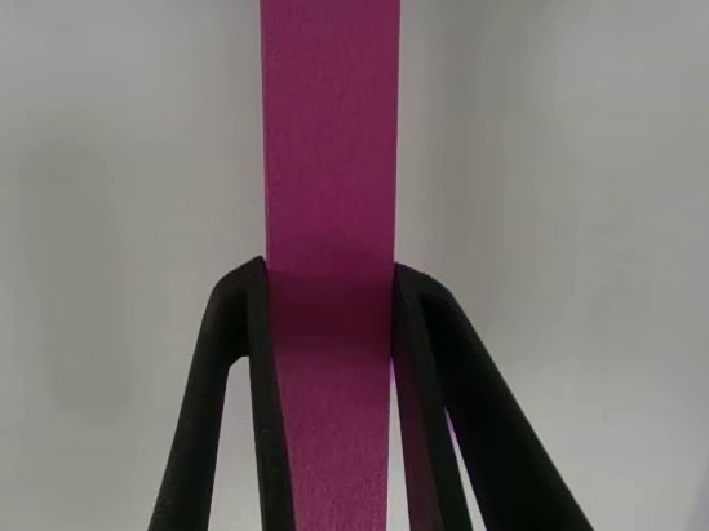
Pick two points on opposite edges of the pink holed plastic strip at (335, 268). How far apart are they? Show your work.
Actual span ≈ 1.8 cm
Edges: (269, 268), (391, 268)
Span in pixels = 391 - 269 = 122 px
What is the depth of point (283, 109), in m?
0.112
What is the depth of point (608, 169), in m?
0.174
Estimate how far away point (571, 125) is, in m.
0.172
